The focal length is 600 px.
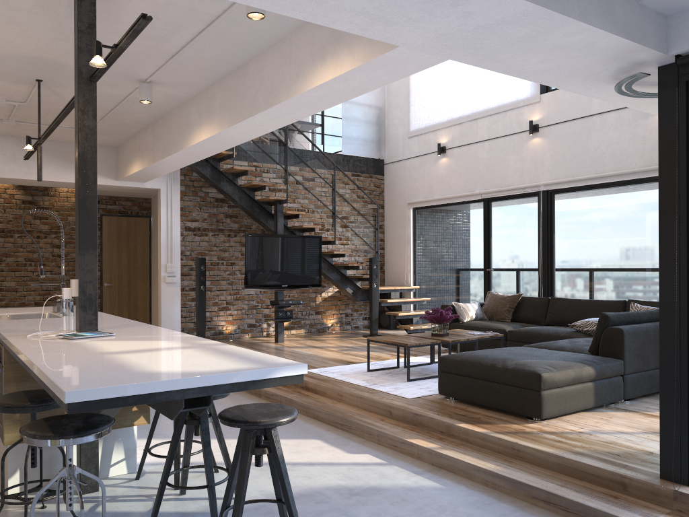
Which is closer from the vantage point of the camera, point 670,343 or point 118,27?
point 670,343

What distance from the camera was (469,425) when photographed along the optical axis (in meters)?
3.98

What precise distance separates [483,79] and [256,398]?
223 inches

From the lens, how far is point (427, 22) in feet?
7.93

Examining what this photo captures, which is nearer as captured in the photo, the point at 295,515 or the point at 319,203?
the point at 295,515

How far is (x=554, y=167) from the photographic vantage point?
7.64 metres

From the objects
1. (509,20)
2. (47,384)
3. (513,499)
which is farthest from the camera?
(513,499)

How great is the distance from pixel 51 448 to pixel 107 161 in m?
5.25

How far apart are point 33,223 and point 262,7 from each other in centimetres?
795

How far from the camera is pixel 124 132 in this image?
277 inches

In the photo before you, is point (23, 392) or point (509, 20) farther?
point (23, 392)

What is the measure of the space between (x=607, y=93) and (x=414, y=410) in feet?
8.16

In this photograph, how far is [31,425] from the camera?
94.2 inches

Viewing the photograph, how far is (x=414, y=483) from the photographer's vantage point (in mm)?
3487

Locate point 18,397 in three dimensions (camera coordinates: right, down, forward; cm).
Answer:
(-159, 63, 290)

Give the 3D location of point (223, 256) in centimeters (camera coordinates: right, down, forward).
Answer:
(-178, -16, 877)

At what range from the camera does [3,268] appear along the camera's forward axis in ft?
28.6

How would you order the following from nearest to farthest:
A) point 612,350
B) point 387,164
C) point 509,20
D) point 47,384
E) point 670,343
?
1. point 47,384
2. point 509,20
3. point 670,343
4. point 612,350
5. point 387,164

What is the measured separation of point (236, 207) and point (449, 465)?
6.07 metres

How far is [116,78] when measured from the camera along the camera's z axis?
16.5 feet

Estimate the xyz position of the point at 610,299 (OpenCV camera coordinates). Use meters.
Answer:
(3.17, 0.38, 7.10)

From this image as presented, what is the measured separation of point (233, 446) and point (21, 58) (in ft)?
10.9

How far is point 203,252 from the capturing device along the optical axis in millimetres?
8596
